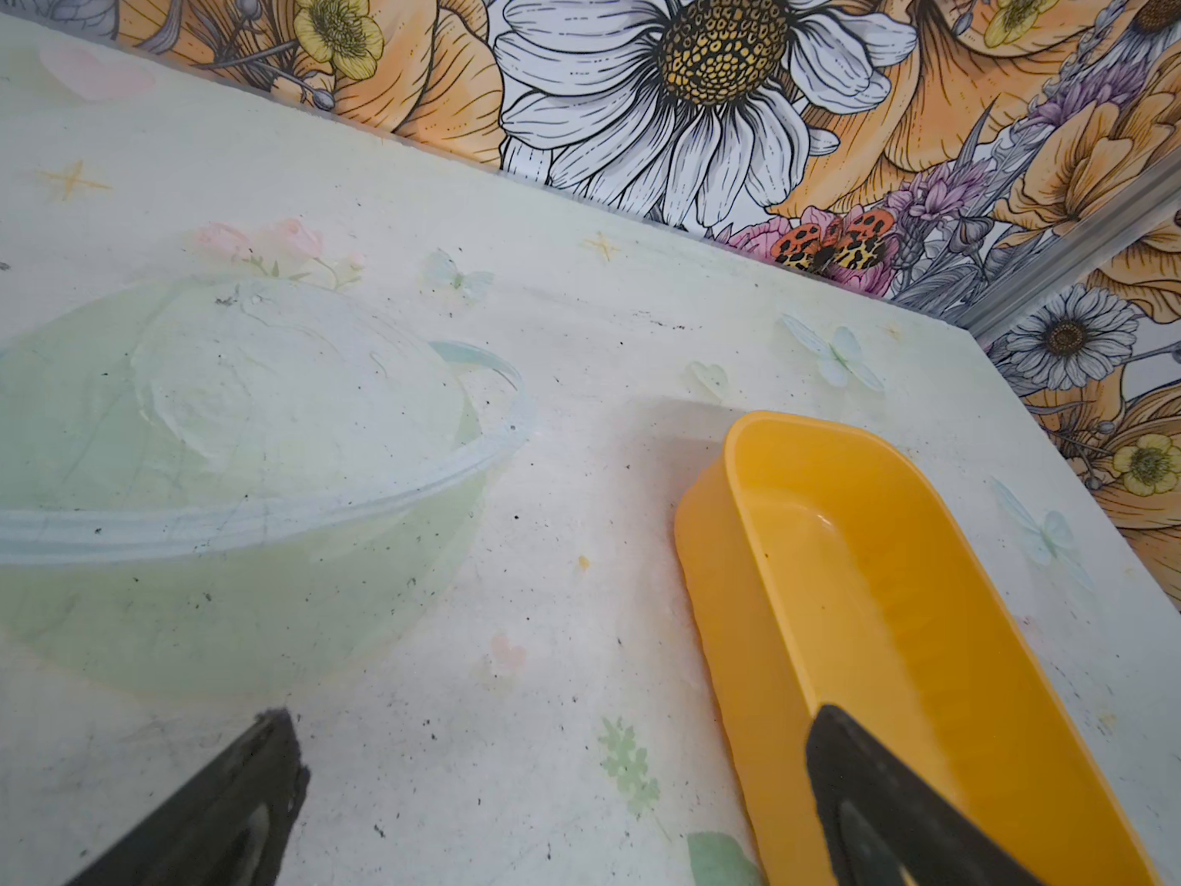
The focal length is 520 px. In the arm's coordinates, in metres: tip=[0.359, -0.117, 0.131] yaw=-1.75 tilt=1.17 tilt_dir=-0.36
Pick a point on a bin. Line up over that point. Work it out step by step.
Bin: at (716, 576)
Going straight down, the gripper lands at: (421, 816)
Error right in the picture ≈ 0.116 m
Error up in the picture ≈ 0.087 m
Picture right, in the arm's axes = (cos(yaw), sin(yaw)) = (cos(-1.75), sin(-1.75)) = (-0.178, -0.984)
Picture up, in the arm's axes = (-sin(yaw), cos(yaw)) = (0.984, -0.178)
Move = error right × picture right + error up × picture up = 0.116 × (-0.178, -0.984) + 0.087 × (0.984, -0.178) = (0.065, -0.130) m
Goal = tip + move = (0.359, -0.117) + (0.065, -0.130) = (0.424, -0.247) m
Distance to move = √(0.065² + (-0.130)²) = 0.145 m
Already lined up (within 0.02 m)? 0.145 ≥ 0.02, so no
